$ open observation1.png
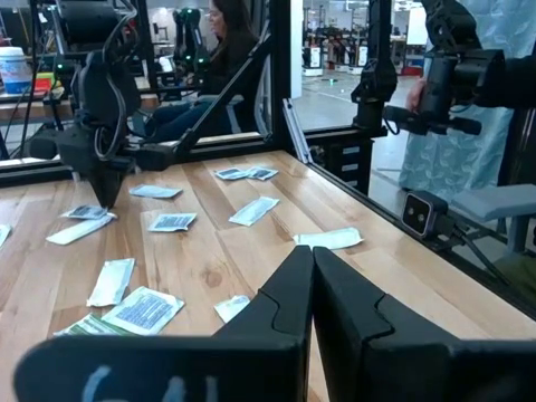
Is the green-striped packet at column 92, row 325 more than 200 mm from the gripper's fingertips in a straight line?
Yes.
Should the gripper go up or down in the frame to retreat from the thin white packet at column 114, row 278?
Up.
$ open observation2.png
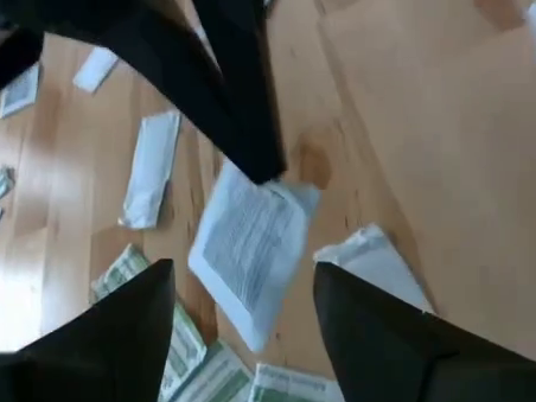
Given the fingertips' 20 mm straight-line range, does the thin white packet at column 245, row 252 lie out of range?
No.
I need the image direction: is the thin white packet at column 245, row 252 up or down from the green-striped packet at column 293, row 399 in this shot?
Up.
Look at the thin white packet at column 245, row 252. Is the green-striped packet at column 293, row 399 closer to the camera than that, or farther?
Farther.
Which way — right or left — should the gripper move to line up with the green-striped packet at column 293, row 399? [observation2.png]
Right.
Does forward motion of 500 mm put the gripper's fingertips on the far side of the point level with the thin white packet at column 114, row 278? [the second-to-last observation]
Yes.
